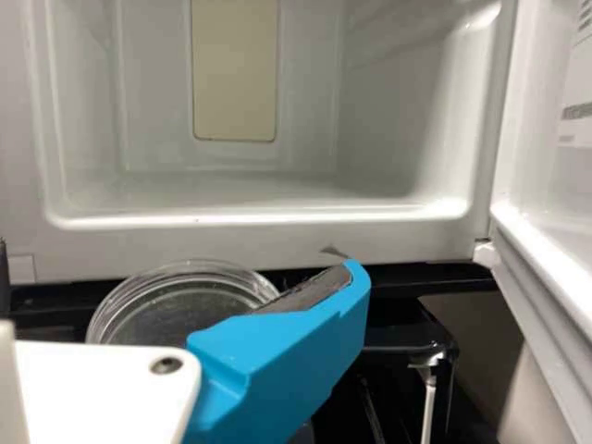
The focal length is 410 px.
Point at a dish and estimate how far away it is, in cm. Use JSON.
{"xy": [180, 310], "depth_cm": 23.1}
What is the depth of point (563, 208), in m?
0.157
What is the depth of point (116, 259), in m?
0.240
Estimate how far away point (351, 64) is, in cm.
49.4
